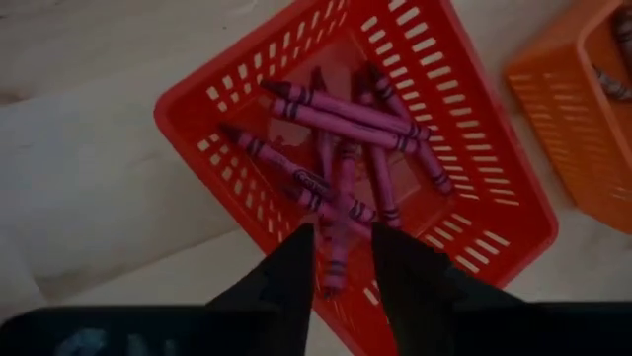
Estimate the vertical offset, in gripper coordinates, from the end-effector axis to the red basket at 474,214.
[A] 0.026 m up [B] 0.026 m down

B

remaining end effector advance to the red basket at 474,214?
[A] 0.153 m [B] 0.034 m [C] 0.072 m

C

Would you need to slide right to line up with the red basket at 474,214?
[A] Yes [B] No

A

